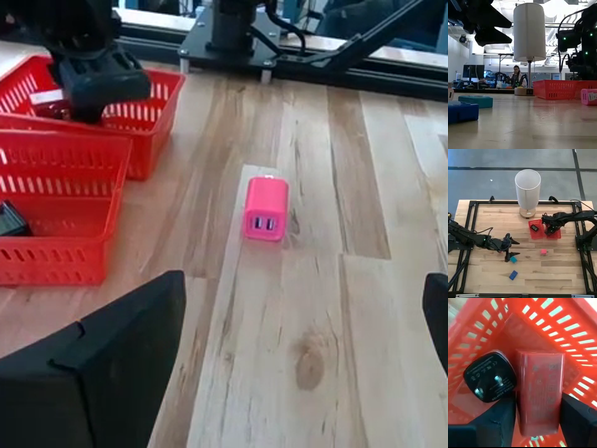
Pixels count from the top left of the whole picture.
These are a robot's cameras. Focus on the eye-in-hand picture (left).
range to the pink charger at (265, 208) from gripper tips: 20.0 cm
